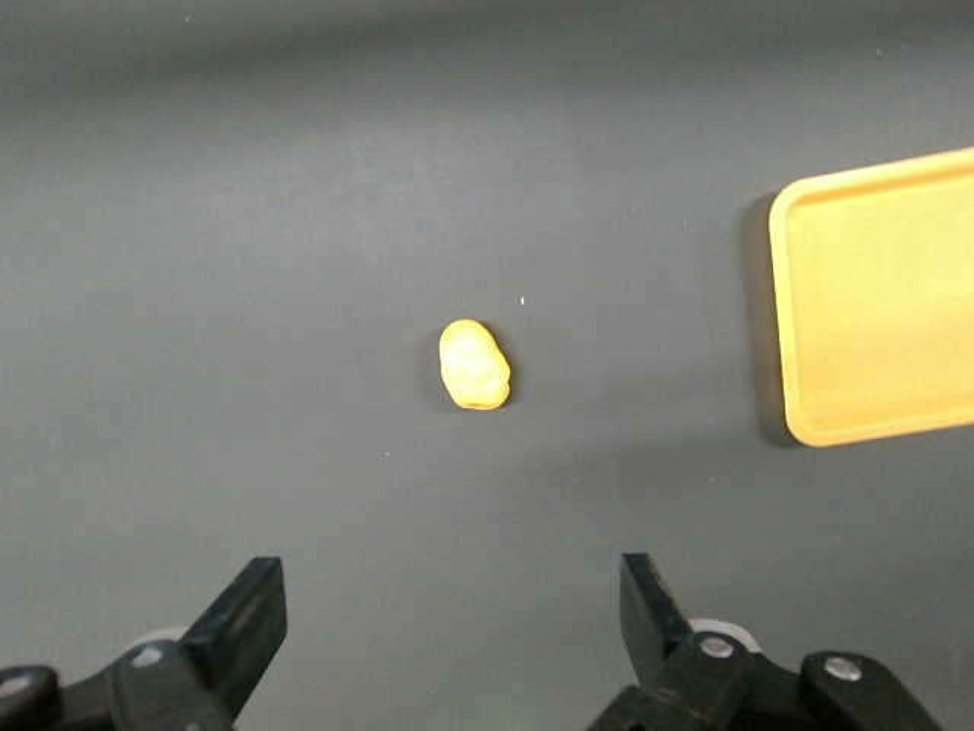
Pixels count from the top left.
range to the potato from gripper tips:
423 millimeters
